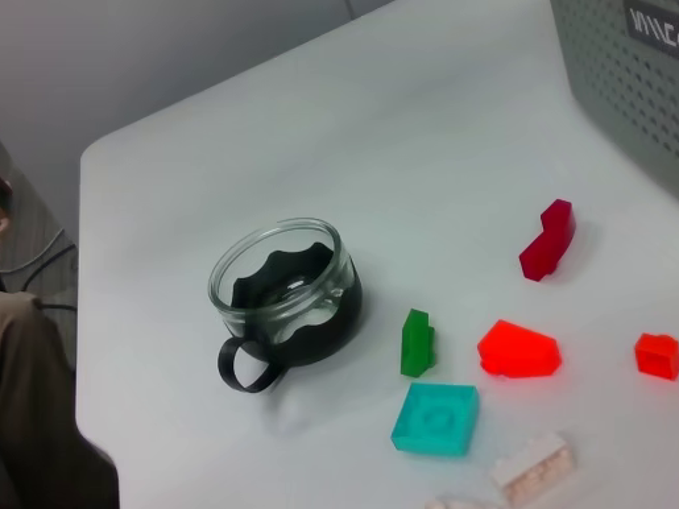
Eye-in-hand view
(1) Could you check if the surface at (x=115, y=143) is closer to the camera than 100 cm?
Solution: Yes
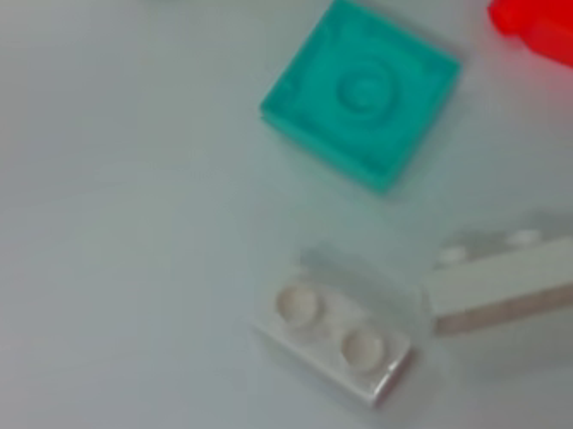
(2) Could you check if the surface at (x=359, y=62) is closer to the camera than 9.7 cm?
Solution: No
